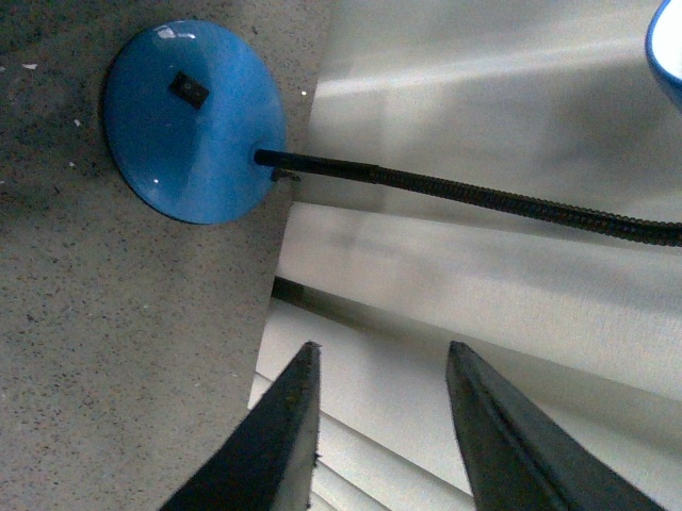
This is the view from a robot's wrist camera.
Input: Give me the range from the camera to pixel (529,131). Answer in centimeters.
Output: ~27.0 centimeters
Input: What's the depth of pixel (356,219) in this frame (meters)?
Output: ~0.350 meters
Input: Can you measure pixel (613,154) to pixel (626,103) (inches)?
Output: ~1.1 inches
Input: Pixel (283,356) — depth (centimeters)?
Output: ~37.4 centimeters
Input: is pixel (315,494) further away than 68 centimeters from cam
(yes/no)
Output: no
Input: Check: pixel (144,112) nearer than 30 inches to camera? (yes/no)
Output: yes
